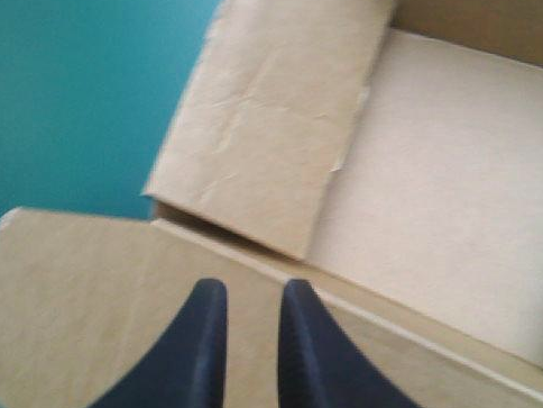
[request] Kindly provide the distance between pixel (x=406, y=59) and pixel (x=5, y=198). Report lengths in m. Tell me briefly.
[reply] The distance from pixel (x=406, y=59) to pixel (x=5, y=198) is 0.309 m.
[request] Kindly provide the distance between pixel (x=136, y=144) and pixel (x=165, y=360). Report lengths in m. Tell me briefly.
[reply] The distance from pixel (x=136, y=144) to pixel (x=165, y=360) is 0.337 m.
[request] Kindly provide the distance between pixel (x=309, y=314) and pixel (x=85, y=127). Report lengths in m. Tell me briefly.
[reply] The distance from pixel (x=309, y=314) to pixel (x=85, y=127) is 0.355 m.
